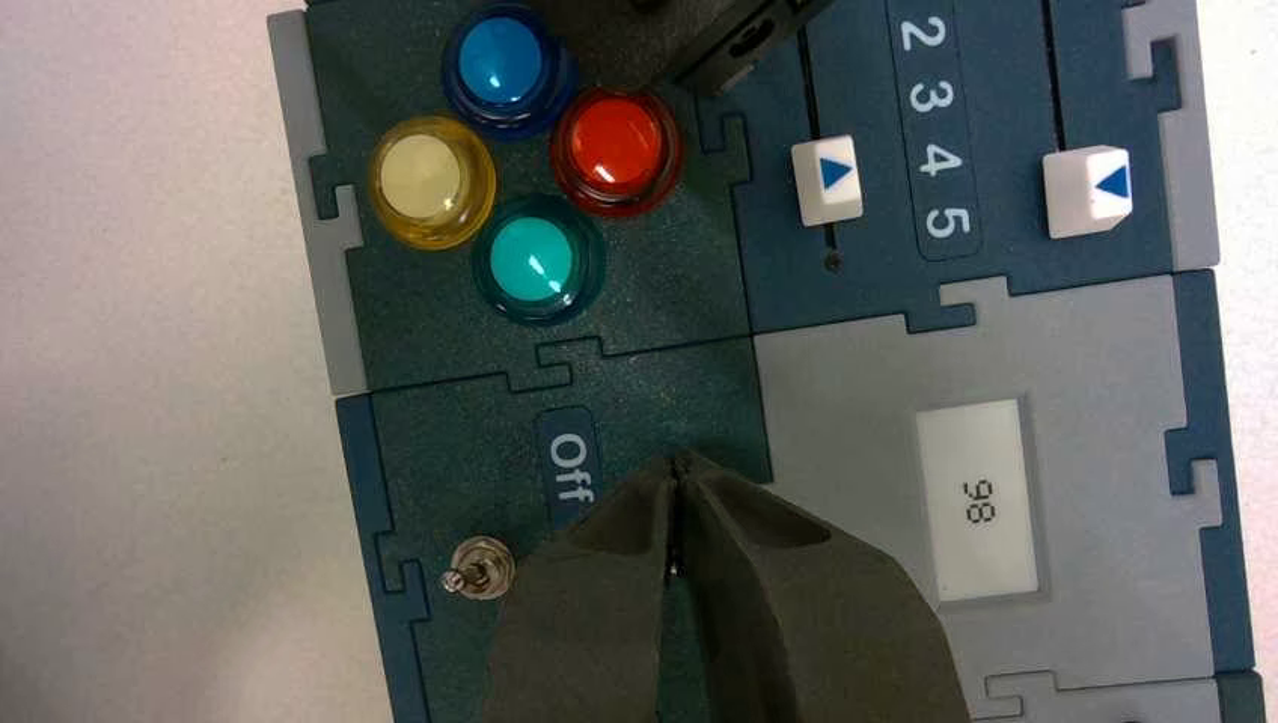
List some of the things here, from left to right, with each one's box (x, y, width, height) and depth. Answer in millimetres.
- puzzle-piece control panel: [270, 0, 993, 723], 154 mm
- yellow push button: [369, 116, 127, 134], 152 mm
- blue push button: [443, 3, 134, 137], 150 mm
- green push button: [472, 194, 132, 131], 151 mm
- red push button: [552, 90, 131, 127], 149 mm
- small display screen: [916, 399, 124, 203], 157 mm

